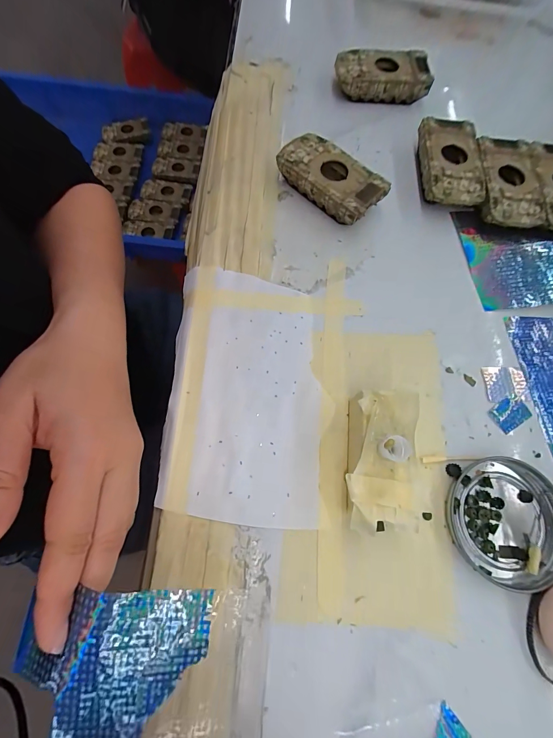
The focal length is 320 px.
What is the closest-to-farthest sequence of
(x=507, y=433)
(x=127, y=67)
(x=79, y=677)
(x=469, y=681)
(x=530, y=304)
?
(x=79, y=677) → (x=469, y=681) → (x=507, y=433) → (x=530, y=304) → (x=127, y=67)

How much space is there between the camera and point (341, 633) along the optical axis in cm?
19.4

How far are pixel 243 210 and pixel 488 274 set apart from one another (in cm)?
22.2

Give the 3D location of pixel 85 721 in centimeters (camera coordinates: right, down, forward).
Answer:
(-8.6, 15.8, 14.5)

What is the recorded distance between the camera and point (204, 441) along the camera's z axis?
0.224 m

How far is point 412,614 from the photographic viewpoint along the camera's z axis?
19.8 cm

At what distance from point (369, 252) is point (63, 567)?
0.296m

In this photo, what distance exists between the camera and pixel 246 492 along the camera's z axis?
0.217 m

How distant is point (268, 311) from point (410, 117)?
0.925 ft

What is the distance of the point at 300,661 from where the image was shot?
0.620ft

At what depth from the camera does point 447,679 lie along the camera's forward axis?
0.190 m

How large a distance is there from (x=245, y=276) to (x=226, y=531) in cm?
19.0

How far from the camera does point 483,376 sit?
253 millimetres

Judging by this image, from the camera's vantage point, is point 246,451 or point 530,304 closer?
point 246,451

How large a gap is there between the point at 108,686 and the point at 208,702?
0.064 meters

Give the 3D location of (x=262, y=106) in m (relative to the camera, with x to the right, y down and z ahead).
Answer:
(-0.014, -0.266, 0.329)

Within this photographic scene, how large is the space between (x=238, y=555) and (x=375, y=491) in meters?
0.095

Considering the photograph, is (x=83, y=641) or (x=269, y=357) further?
(x=269, y=357)

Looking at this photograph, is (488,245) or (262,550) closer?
(262,550)

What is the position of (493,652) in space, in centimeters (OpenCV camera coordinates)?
(13.1, 17.1, 19.6)

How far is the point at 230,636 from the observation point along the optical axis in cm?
19.0

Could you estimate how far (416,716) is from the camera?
18.0 cm

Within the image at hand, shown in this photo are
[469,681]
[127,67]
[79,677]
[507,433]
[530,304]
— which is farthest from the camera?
[127,67]
